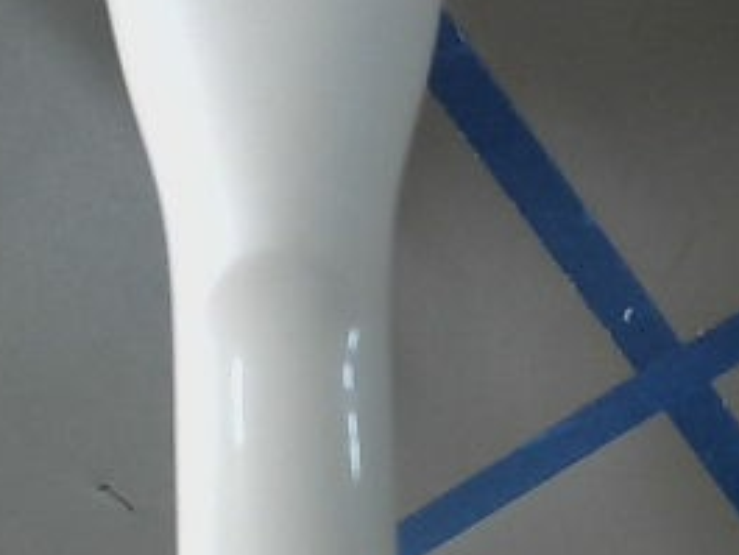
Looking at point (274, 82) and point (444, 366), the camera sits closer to point (274, 82).
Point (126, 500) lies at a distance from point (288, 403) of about 13.9 cm.
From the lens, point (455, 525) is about 26.1 cm away.
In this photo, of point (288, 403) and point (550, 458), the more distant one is point (550, 458).
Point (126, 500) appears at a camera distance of 25.5 cm.
